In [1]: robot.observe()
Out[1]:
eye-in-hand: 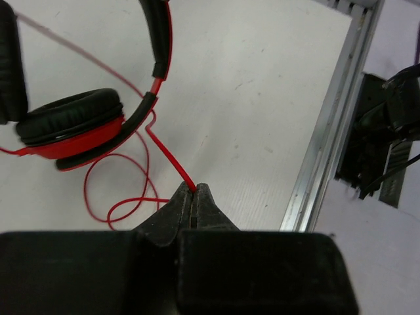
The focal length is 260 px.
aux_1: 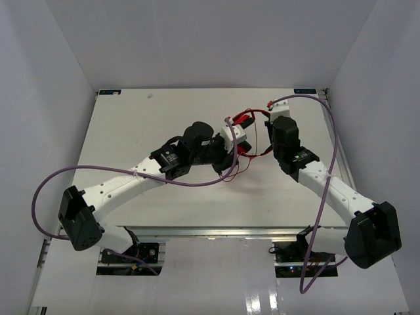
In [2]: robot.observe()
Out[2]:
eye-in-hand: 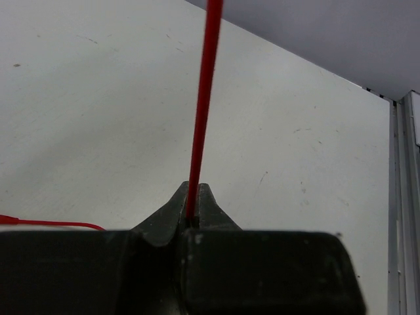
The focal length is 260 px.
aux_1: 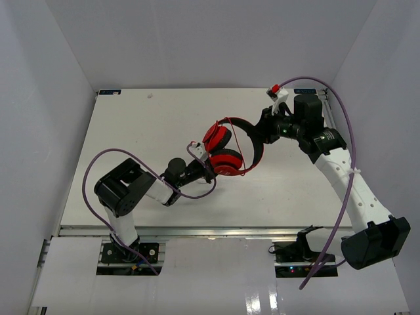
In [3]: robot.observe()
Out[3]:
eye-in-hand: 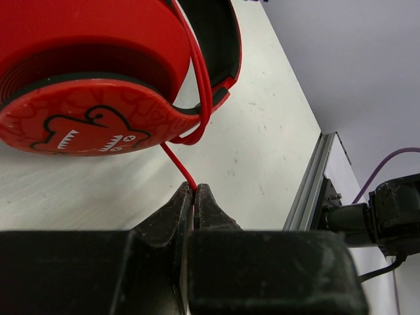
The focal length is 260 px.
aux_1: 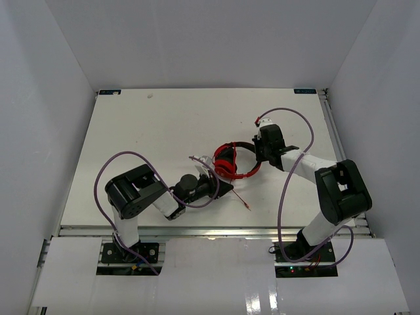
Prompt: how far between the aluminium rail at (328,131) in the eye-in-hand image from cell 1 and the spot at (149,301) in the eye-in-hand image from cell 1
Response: 17.3 in

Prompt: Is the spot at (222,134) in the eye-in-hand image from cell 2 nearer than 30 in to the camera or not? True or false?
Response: true

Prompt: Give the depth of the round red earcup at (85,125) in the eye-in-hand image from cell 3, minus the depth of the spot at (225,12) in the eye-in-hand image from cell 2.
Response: -19.9 in

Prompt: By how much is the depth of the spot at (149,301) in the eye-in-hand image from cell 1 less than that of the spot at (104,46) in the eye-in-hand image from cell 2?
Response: 13.1 in

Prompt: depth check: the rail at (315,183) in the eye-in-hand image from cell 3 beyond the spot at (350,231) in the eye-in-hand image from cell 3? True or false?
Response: true

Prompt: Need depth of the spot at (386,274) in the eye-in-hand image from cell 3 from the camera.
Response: 24.4 in

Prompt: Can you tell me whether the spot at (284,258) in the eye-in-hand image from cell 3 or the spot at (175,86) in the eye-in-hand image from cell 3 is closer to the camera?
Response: the spot at (284,258) in the eye-in-hand image from cell 3

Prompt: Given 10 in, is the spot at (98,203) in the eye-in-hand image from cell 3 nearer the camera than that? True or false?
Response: true

